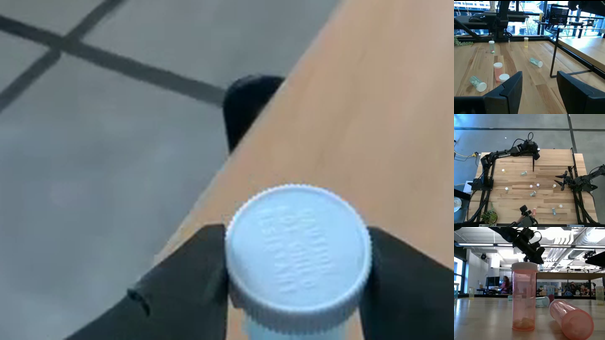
Comparing how far the spot at pixel 158,128 and the spot at pixel 384,257 are from the camera, the nearer is the spot at pixel 384,257.
The z-distance from the camera to the blue-grey medicine bottle at pixel 295,292 is 3.5 inches.
Of the spot at pixel 345,178 and the spot at pixel 260,217, nearest the camera position is the spot at pixel 260,217.
A straight line from the spot at pixel 260,217 to the blue-grey medicine bottle at pixel 295,292 would be 0.6 inches long.
The extra depth of the spot at pixel 156,79 over the spot at pixel 317,119 is 60.8 inches.
The range from the camera to the spot at pixel 71,44 is 76.7 inches.
